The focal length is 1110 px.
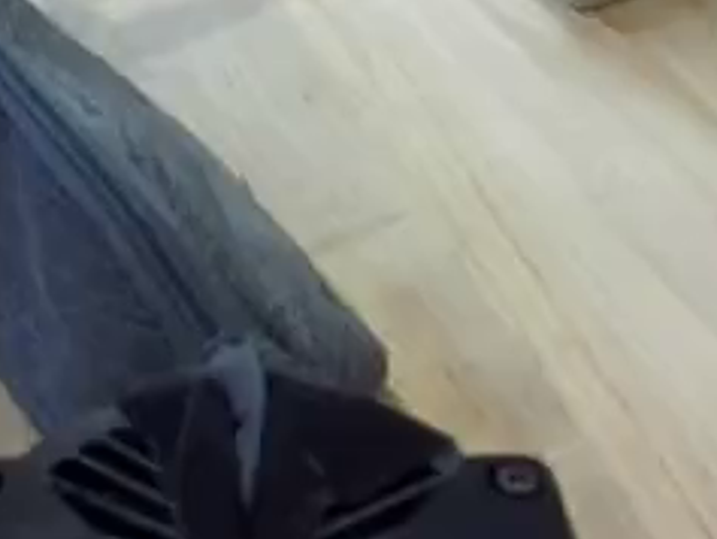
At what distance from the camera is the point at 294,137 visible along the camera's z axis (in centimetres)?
37.8

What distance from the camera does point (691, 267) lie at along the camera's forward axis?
1.017ft

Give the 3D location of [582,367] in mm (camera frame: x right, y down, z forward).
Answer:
(56, 25, 288)

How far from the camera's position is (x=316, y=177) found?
36.0 cm

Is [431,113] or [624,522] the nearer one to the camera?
[624,522]

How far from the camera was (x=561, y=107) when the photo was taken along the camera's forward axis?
0.37 metres

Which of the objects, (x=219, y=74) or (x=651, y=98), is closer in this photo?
(x=651, y=98)

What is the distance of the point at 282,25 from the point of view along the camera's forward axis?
0.43 meters

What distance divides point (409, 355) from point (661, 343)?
0.208ft

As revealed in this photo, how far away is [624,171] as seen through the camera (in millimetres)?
345

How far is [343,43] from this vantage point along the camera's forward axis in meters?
0.42

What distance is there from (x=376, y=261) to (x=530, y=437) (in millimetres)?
78

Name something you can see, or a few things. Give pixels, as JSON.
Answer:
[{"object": "bag", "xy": [62, 192]}]

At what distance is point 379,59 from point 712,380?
7.21 inches

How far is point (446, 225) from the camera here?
335mm

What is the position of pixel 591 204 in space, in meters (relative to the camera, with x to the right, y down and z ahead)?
(0.067, -0.019, 0.334)

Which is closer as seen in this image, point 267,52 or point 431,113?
point 431,113

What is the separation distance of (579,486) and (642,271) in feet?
0.25
